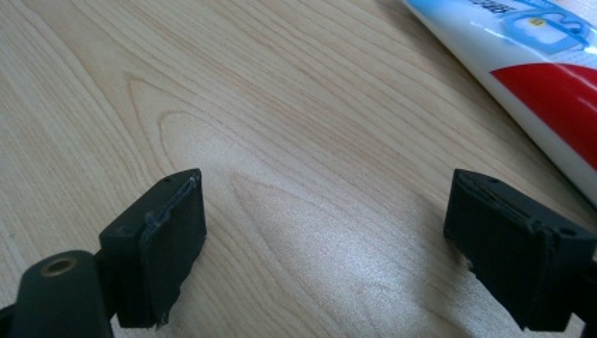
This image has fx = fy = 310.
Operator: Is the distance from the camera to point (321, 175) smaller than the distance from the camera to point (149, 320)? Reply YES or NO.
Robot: NO
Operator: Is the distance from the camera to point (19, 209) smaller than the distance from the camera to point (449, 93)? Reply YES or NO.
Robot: YES
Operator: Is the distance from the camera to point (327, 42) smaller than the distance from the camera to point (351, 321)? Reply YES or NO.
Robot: NO
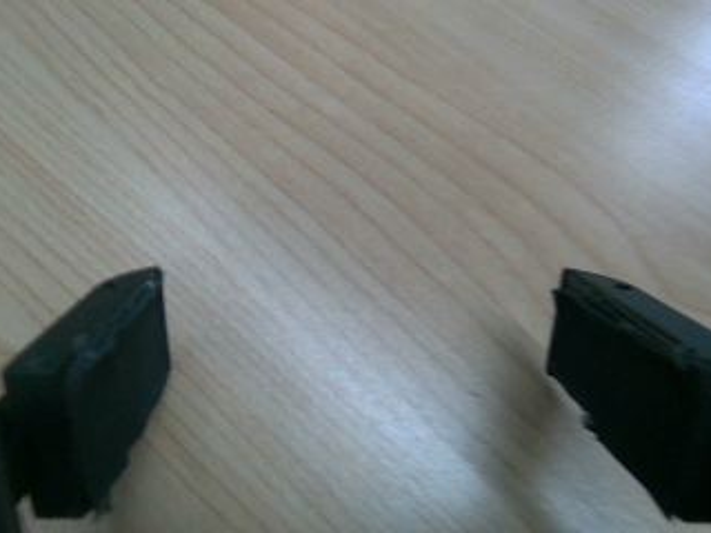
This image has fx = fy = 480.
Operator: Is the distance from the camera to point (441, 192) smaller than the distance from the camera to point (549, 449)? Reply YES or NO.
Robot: NO
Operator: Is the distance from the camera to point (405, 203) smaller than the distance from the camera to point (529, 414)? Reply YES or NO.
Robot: NO
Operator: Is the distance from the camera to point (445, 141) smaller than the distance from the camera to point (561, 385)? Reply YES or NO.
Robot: NO
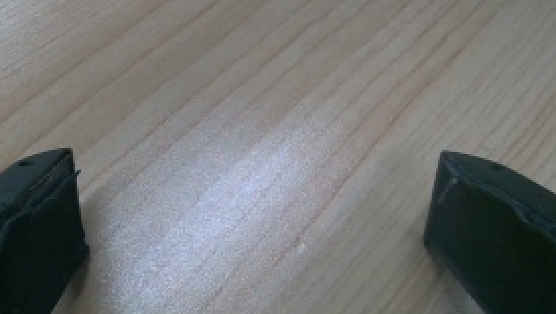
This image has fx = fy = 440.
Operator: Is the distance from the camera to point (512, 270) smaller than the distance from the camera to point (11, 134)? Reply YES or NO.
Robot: YES
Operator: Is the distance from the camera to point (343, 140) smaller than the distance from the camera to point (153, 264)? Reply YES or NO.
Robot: NO
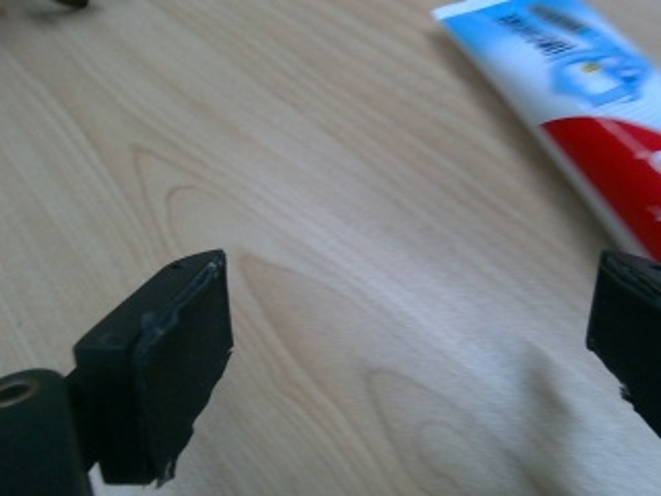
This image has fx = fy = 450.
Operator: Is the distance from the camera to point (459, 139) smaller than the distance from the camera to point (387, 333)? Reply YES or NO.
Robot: NO
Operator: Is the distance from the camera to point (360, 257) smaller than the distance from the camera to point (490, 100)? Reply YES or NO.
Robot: YES
